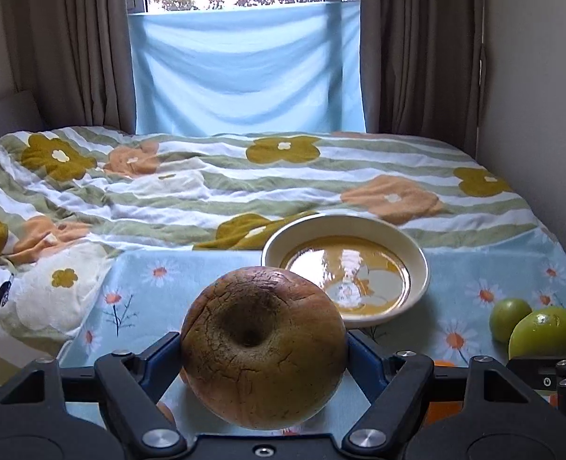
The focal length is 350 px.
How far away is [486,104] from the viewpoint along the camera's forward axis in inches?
50.42

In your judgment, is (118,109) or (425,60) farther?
(118,109)

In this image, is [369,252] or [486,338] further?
[369,252]

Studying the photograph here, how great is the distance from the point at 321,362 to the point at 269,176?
0.984m

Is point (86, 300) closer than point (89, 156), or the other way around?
point (86, 300)

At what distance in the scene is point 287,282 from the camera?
0.434ft

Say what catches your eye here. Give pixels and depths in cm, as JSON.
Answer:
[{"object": "brownish russet apple", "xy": [264, 348], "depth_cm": 11.8}]

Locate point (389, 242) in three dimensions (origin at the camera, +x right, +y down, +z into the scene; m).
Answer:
(0.141, 0.015, 0.449)

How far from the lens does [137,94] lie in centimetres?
156.5

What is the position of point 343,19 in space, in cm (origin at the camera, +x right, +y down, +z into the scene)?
(28.7, -97.3, 139.1)

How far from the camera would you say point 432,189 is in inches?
39.16

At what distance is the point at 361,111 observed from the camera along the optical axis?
160.3cm

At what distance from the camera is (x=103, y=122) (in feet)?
4.912

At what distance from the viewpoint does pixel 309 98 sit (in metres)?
1.602

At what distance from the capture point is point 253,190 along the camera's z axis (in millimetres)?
1020

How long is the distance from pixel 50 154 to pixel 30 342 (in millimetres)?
797

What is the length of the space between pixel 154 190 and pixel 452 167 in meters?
1.019

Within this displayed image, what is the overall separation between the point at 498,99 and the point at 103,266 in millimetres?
1528
